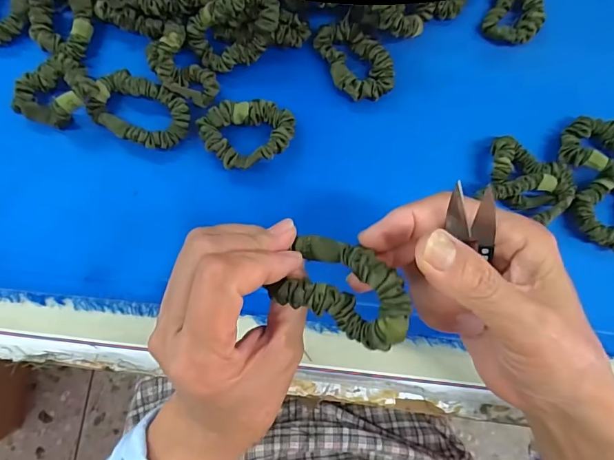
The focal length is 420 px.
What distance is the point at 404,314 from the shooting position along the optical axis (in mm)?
182

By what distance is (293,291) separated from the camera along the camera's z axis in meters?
0.198

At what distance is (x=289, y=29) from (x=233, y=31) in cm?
4.3

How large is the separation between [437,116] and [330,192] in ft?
0.367

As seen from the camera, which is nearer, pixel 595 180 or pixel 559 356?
pixel 559 356

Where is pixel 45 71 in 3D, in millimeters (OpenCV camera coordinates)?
(-190, -115, 308)

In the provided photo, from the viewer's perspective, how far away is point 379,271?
0.186 m

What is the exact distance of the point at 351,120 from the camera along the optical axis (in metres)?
0.340

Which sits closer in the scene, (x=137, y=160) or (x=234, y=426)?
(x=234, y=426)

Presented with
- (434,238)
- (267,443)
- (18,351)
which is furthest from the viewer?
(267,443)

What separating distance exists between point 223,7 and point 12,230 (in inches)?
8.83

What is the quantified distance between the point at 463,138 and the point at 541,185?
0.236 ft

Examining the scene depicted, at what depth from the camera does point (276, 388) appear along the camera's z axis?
0.216m

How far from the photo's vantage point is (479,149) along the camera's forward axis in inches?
13.78

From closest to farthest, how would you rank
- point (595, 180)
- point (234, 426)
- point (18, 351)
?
point (234, 426), point (18, 351), point (595, 180)

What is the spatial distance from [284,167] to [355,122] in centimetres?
6.9

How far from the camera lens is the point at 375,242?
0.202 m

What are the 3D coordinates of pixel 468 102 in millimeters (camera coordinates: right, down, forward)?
(137, -108, 357)

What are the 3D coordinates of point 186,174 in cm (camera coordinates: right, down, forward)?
(-9.2, -4.2, 32.4)

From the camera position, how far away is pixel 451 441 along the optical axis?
0.433 m

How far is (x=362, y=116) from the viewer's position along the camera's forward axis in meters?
0.341

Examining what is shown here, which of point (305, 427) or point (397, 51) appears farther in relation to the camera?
point (305, 427)

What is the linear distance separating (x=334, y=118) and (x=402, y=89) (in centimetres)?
6.2
